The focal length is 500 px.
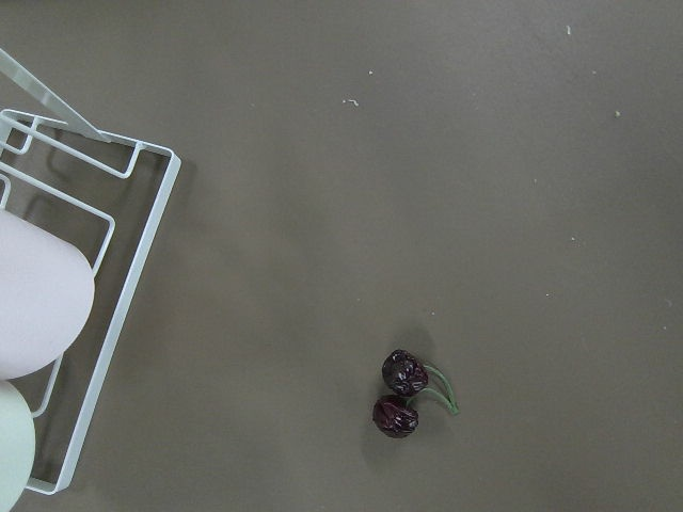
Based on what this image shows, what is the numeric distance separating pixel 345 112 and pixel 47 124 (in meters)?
0.210

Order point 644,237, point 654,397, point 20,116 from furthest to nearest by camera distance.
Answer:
point 20,116
point 644,237
point 654,397

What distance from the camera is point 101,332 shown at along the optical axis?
32.3cm

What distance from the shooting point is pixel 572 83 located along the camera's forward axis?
1.145ft

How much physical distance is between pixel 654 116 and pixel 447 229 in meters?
0.167

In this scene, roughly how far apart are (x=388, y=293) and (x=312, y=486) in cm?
12.7

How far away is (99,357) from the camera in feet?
1.009

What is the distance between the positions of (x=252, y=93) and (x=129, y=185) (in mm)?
107

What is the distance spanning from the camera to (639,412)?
30.3cm

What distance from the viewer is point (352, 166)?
1.119ft

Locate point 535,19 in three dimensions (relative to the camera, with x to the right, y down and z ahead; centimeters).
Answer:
(14.0, -17.4, 36.0)

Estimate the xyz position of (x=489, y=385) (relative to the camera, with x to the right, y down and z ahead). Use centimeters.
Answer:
(9.2, 7.9, 30.9)

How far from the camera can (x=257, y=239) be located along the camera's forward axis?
0.333 m

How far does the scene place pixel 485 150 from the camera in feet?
1.118

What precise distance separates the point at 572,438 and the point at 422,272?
0.445 ft

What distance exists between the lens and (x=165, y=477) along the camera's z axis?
0.997ft

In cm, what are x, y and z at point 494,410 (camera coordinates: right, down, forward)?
(9.4, 9.3, 30.6)

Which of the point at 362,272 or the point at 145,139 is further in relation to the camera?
the point at 145,139

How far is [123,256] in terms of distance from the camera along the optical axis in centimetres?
33.2

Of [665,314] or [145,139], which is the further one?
[145,139]

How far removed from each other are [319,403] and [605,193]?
234 mm

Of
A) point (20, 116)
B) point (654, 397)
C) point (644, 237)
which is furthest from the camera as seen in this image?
point (20, 116)
